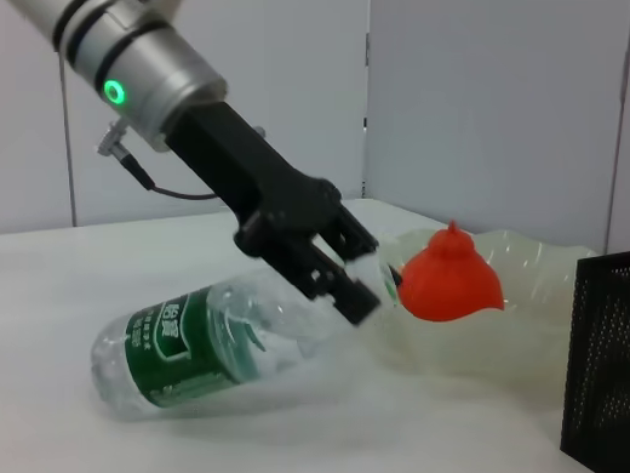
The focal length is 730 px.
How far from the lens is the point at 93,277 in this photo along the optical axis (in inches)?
27.64

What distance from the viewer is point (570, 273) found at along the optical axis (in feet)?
1.982

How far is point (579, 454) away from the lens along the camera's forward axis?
39.8 centimetres

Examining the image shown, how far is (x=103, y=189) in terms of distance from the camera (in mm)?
905

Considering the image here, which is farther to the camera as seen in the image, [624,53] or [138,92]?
[624,53]

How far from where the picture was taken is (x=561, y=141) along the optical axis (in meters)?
0.752

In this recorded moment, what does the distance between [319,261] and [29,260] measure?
0.478 meters

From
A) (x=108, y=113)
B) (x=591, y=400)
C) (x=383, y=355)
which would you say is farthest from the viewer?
(x=108, y=113)

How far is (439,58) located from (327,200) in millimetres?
557

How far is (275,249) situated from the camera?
37.7 centimetres

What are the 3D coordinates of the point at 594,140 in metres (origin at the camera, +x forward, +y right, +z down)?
(0.717, 0.270, -0.093)

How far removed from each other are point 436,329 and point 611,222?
0.323 meters

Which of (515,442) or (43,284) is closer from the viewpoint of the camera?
(515,442)

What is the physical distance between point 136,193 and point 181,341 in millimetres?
553

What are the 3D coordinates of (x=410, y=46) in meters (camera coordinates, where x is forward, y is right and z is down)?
(0.946, 0.122, -0.244)

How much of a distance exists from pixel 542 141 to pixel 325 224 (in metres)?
0.456

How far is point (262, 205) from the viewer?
14.68 inches

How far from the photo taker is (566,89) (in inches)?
29.11

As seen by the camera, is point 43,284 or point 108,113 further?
point 108,113

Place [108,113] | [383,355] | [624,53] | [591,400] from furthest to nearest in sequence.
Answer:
1. [108,113]
2. [624,53]
3. [383,355]
4. [591,400]

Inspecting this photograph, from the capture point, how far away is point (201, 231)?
0.879 m

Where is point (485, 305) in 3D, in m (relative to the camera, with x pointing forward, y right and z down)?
(0.540, 0.124, 0.050)

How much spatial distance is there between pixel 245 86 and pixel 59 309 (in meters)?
0.446
